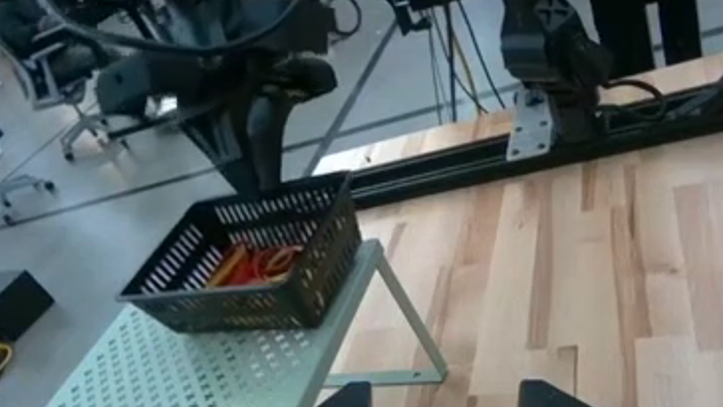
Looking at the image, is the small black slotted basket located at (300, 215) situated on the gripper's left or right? Left
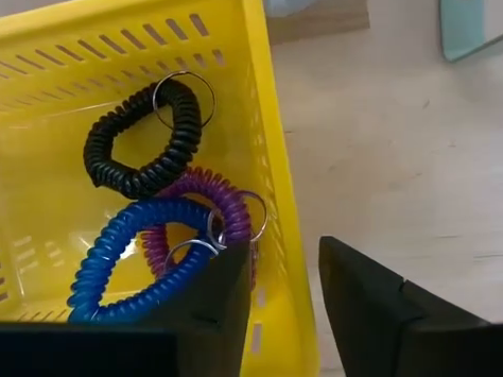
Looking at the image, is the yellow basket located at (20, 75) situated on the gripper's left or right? Left
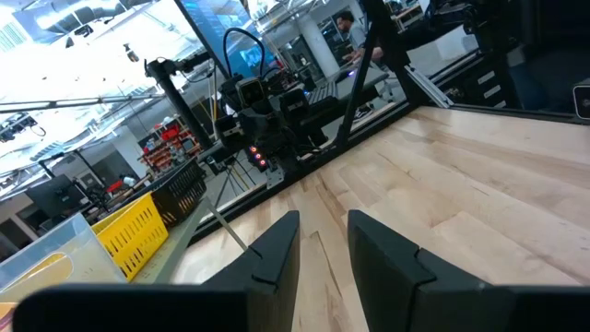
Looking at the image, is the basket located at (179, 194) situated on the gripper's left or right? Left
